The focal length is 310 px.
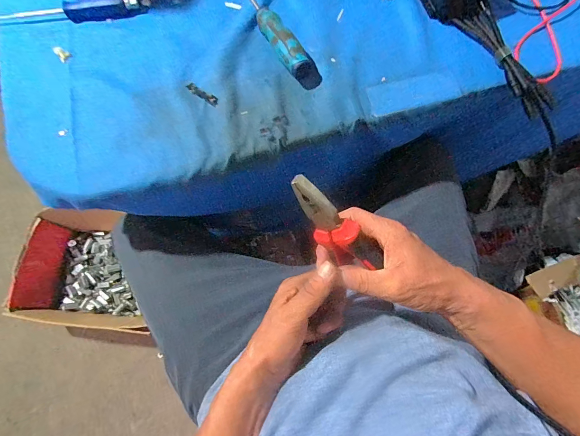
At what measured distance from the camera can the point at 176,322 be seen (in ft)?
1.334

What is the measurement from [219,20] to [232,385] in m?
0.435

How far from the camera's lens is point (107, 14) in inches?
16.77

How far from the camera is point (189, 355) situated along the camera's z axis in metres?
0.392

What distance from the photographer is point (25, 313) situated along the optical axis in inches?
31.34

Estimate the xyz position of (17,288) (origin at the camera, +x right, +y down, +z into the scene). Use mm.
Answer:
(-683, 179, 796)

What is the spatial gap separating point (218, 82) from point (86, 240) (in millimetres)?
807

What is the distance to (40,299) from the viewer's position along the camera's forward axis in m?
0.845

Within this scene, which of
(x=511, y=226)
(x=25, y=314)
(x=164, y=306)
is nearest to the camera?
(x=164, y=306)

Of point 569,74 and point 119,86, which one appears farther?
point 569,74

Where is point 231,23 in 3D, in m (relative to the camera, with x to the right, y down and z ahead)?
(-0.075, -0.251, 0.424)

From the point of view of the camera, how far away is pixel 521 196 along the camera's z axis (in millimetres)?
862

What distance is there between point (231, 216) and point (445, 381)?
0.322m

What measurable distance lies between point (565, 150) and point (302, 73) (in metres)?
0.765

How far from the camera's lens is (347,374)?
10.39 inches

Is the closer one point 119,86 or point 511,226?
point 119,86

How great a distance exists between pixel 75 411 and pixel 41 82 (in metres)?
0.893

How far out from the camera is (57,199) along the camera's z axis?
14.76 inches

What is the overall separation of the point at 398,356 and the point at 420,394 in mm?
33

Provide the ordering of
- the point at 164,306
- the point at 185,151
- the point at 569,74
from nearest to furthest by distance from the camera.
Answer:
the point at 185,151
the point at 164,306
the point at 569,74

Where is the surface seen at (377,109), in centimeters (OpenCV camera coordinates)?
(10.6, -13.0, 38.4)

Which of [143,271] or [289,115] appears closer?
[289,115]

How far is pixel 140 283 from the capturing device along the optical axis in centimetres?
44.2
